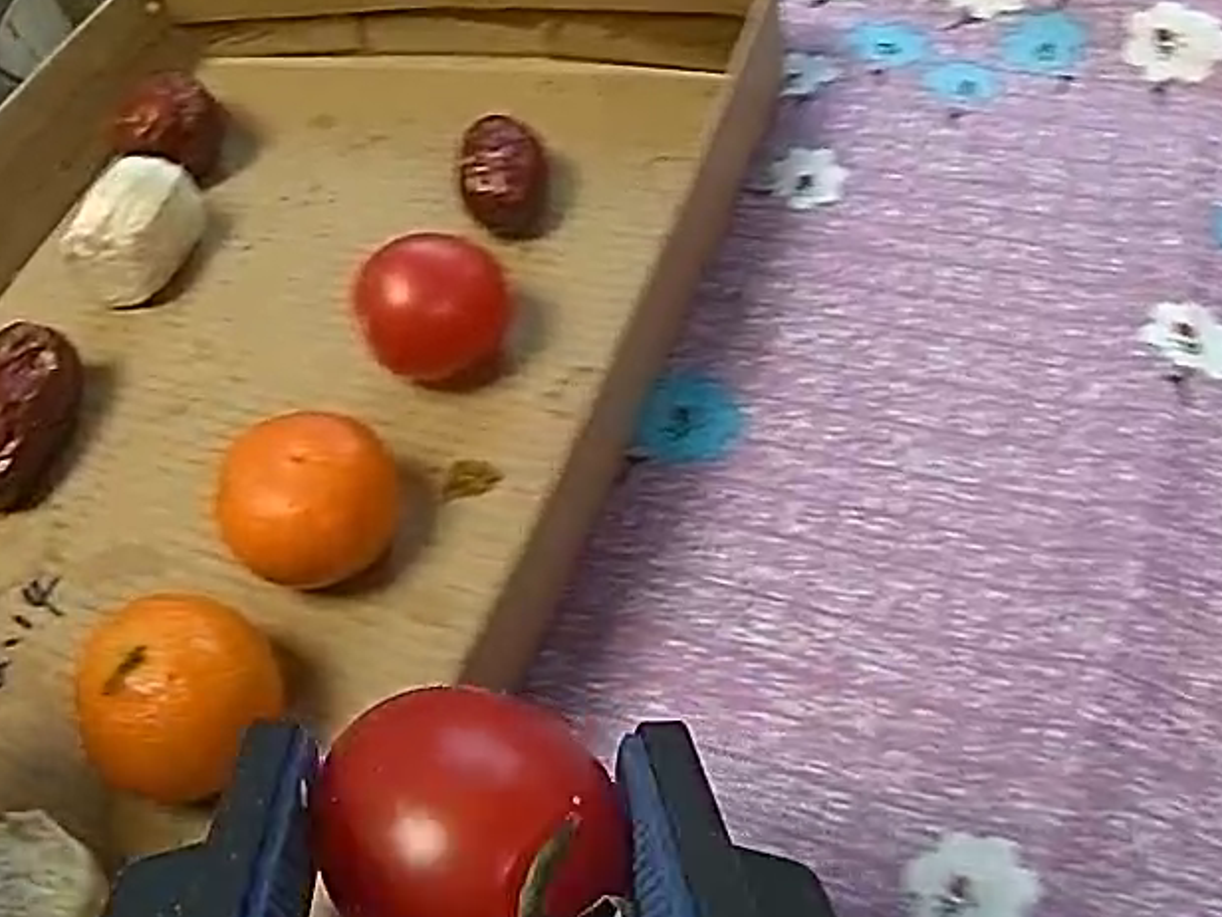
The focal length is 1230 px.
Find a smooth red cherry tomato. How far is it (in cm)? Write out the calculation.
Pixel: (431, 304)
Edge pixels: (360, 326), (510, 288)
Size in pixels = √((510 - 360)² + (326 - 288)²) = 155 px
Actual size ≈ 3.1 cm
Depth = focal length × actual size / size in pixels = 1230 × 3.1 / 155 = 24.6 cm
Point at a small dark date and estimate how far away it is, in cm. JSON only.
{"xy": [24, 386], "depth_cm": 26.1}
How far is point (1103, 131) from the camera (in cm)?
24.3
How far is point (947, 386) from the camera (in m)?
0.22
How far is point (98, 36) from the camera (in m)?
0.35
